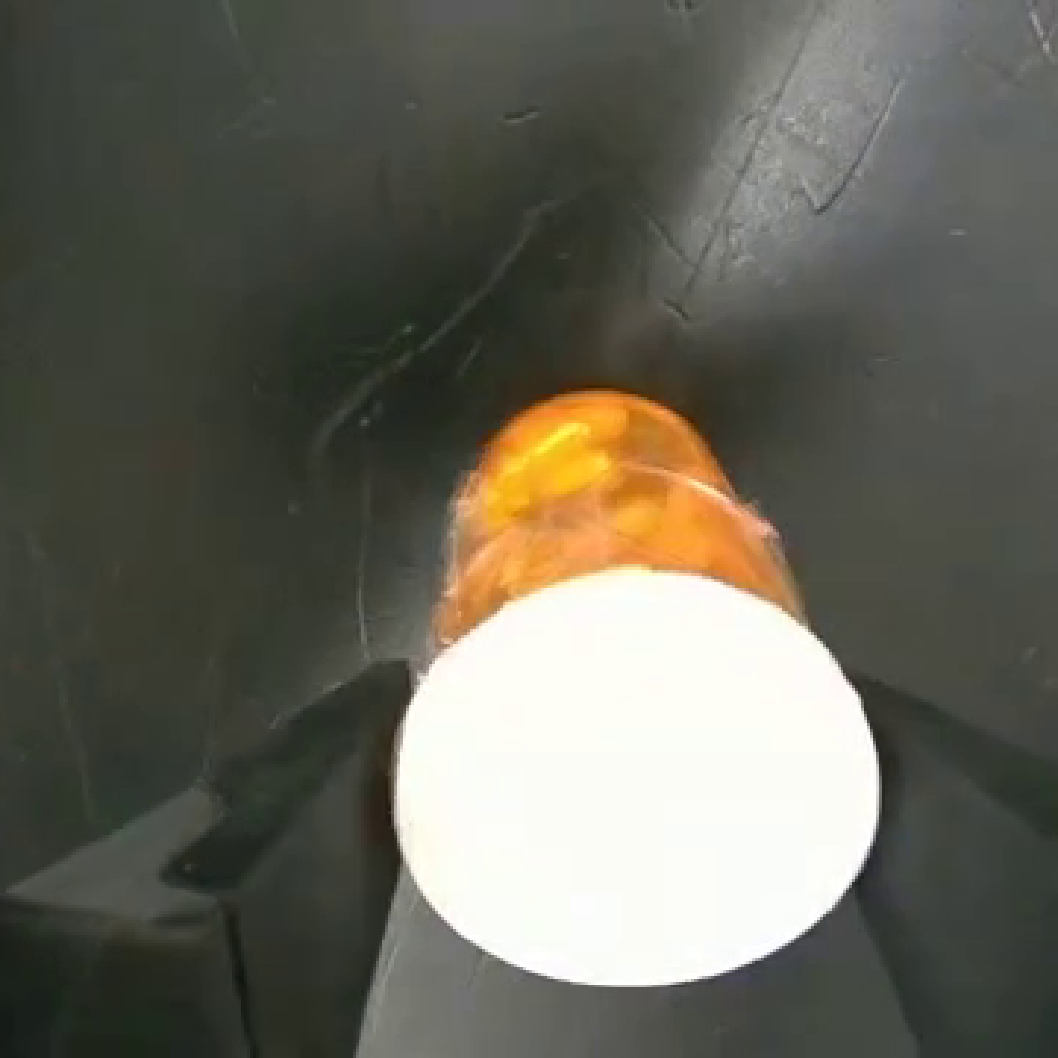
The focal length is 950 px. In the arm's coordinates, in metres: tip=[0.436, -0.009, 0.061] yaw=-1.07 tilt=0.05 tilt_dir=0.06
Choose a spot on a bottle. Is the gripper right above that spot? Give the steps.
Bottle: pixel (636, 789)
Spot straight below the gripper: (619, 703)
Gap right in the picture ≈ -0.002 m
Gap up in the picture ≈ 0.005 m (as if seen from straight overhead; perspective puts the point's pixel below the landing spot)
Picture right, in the arm's axes = (cos(yaw), sin(yaw)) = (cos(-1.07), sin(-1.07)) = (0.480, -0.877)
Picture up, in the arm's axes = (-sin(yaw), cos(yaw)) = (0.877, 0.480)
Move = gap right × picture right + gap up × picture up = -0.002 × (0.480, -0.877) + 0.005 × (0.877, 0.480) = (0.003, 0.004) m
Goal = tip + move = (0.436, -0.009) + (0.003, 0.004) = (0.439, -0.005) m
Length of the move = √(0.003² + 0.004²) = 0.005 m
Lined up (within 0.02 m)? 0.005 < 0.02, so yes
